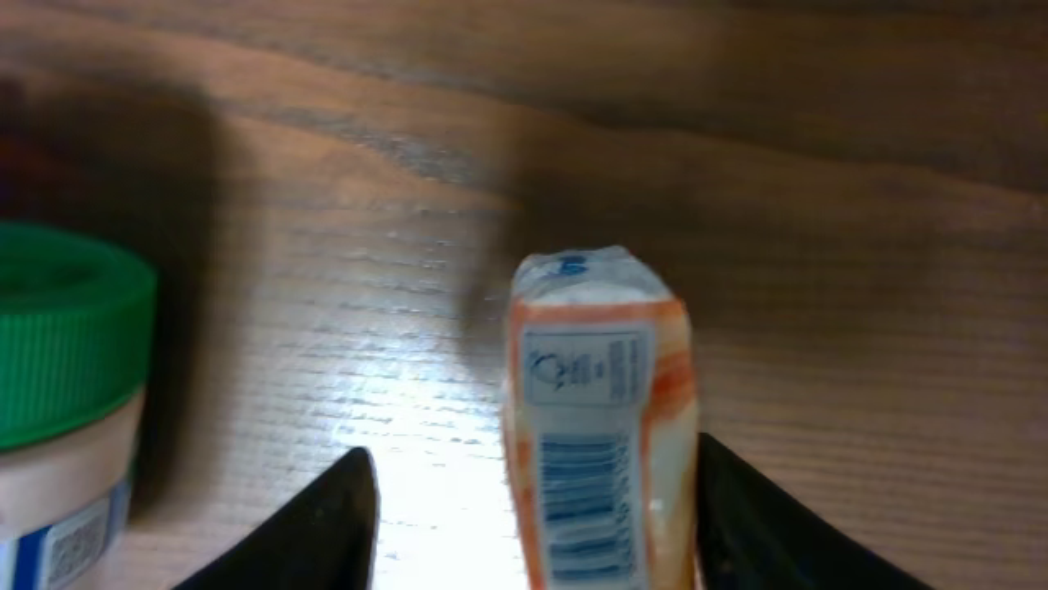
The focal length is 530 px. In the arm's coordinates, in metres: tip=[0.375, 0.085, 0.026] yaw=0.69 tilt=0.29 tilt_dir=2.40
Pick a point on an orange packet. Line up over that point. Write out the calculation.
Orange packet: pixel (601, 399)
Spot straight below the gripper: (518, 488)
Offset right in the image ≈ 0.013 m
Offset up in the image ≈ 0.025 m
Image right, in the arm's axes = (cos(yaw), sin(yaw)) = (cos(0.69), sin(0.69)) = (0.771, 0.637)
Image up, in the arm's axes = (-sin(yaw), cos(yaw)) = (-0.637, 0.771)
Move = offset right × image right + offset up × image up = 0.013 × (0.771, 0.637) + 0.025 × (-0.637, 0.771) = (-0.006, 0.028) m
New position = tip + move = (0.375, 0.085) + (-0.006, 0.028) = (0.369, 0.113) m
Distance to move = √((-0.006)² + 0.028²) = 0.029 m
Lined up before the move (within 0.02 m)? 0.029 ≥ 0.02, so no
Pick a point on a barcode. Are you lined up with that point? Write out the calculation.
Barcode: pixel (587, 507)
Spot straight below the gripper: (518, 488)
Offset right in the image ≈ 0.011 m
Offset up in the image ≈ 0.008 m (as if seen from straight overhead; perspective puts the point's pixel below the landing spot)
Image right, in the arm's axes = (cos(yaw), sin(yaw)) = (cos(0.69), sin(0.69)) = (0.771, 0.637)
Image up, in the arm's axes = (-sin(yaw), cos(yaw)) = (-0.637, 0.771)
Move = offset right × image right + offset up × image up = 0.011 × (0.771, 0.637) + 0.008 × (-0.637, 0.771) = (0.003, 0.013) m
New position = tip + move = (0.375, 0.085) + (0.003, 0.013) = (0.378, 0.098) m
Distance to move = √(0.003² + 0.013²) = 0.013 m
Lined up (within 0.02 m)? 0.013 < 0.02, so yes
